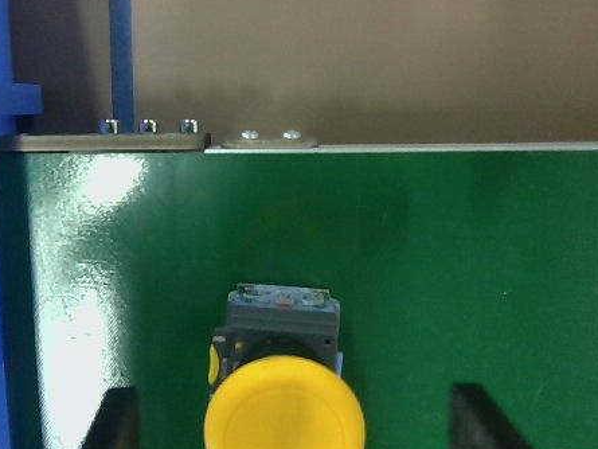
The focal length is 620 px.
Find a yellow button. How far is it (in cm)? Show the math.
Location: (284, 420)
Edges: (204, 431), (364, 431)
Apparent size = 364 - 204 = 160 px
True size: about 4.3 cm
Depth = focal length * true size / apparent size = 620 * 4.3 / 160 = 16.7 cm
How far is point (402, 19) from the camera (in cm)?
27.3
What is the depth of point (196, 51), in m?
0.280
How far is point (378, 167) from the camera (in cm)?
21.1
